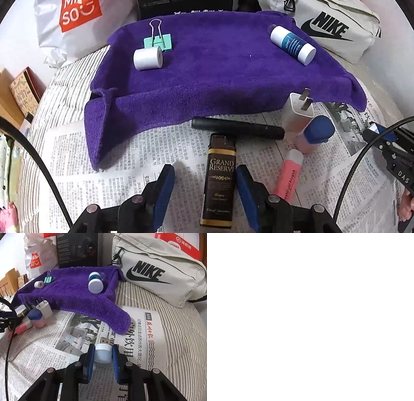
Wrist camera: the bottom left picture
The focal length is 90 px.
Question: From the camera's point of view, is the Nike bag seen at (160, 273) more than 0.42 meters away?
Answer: no

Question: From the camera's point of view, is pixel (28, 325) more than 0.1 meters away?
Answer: yes

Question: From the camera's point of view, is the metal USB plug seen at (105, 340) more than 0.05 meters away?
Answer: yes

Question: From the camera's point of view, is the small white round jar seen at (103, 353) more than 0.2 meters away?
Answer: no

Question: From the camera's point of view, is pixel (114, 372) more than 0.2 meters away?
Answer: no

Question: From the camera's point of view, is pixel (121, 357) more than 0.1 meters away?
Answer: no

